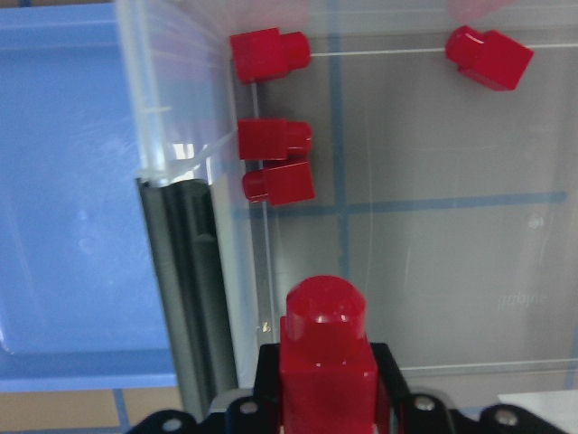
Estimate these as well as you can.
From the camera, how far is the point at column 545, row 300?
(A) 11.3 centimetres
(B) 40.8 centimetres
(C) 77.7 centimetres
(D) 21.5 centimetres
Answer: B
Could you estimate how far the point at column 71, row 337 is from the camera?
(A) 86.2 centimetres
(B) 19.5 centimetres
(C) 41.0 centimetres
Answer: C
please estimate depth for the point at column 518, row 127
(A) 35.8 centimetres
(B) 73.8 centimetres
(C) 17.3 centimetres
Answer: A
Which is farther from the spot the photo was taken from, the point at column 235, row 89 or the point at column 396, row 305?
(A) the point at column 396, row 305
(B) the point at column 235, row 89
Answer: A
